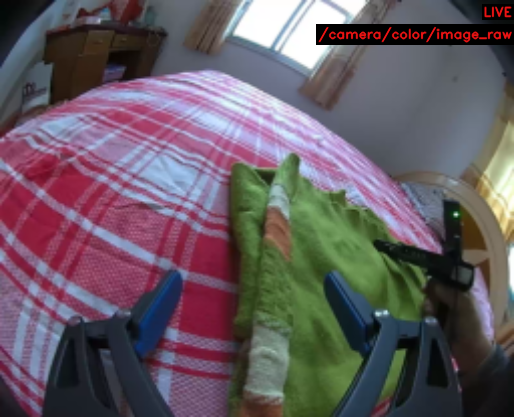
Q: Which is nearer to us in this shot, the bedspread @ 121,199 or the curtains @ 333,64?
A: bedspread
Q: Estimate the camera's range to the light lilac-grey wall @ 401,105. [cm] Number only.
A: 147.8
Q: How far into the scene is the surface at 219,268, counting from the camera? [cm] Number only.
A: 13.1
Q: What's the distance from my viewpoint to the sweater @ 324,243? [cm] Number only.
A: 17.2
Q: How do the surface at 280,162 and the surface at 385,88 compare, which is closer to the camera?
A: surface at 280,162
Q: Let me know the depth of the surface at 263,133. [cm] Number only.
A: 36.6
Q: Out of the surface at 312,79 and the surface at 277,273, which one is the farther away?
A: surface at 312,79
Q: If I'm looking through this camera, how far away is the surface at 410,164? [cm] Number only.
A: 149.5
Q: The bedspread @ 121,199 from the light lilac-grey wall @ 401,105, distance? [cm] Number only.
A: 263.3
